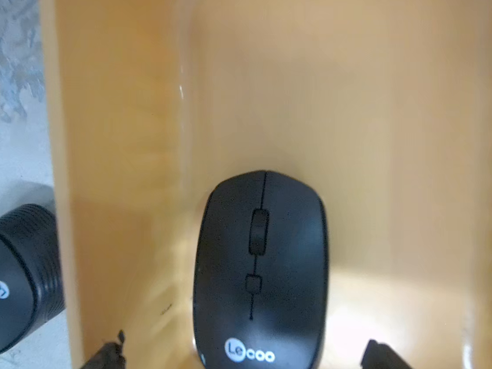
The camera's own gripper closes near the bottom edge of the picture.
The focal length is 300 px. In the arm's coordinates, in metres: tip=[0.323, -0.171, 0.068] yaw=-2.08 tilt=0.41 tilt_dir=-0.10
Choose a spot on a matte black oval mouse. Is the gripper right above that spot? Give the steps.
Matte black oval mouse: pixel (258, 283)
Where the gripper would land: (261, 320)
Offset right in the image ≈ -0.001 m
Offset up in the image ≈ 0.013 m
Image right, in the arm's axes = (cos(yaw), sin(yaw)) = (cos(-2.08), sin(-2.08)) = (-0.487, -0.873)
Image up, in the arm's axes = (-sin(yaw), cos(yaw)) = (0.873, -0.487)
Move = offset right × image right + offset up × image up = -0.001 × (-0.487, -0.873) + 0.013 × (0.873, -0.487) = (0.012, -0.005) m
Target = tip + move = (0.323, -0.171) + (0.012, -0.005) = (0.335, -0.176) m
Length of the move = √(0.012² + (-0.005)²) = 0.013 m
Lined up (within 0.02 m)? 0.013 < 0.02, so yes
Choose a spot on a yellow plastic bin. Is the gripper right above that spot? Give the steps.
Yellow plastic bin: pixel (435, 118)
Where the gripper would land: (261, 320)
Offset right in the image ≈ 0.070 m
Offset up in the image ≈ 0.074 m
Image right, in the arm's axes = (cos(yaw), sin(yaw)) = (cos(-2.08), sin(-2.08)) = (-0.487, -0.873)
Image up, in the arm's axes = (-sin(yaw), cos(yaw)) = (0.873, -0.487)
Move = offset right × image right + offset up × image up = 0.070 × (-0.487, -0.873) + 0.074 × (0.873, -0.487) = (0.031, -0.097) m
Target = tip + move = (0.323, -0.171) + (0.031, -0.097) = (0.354, -0.268) m
Length of the move = √(0.031² + (-0.097)²) = 0.102 m
Lined up (within 0.02 m)? 0.102 ≥ 0.02, so no
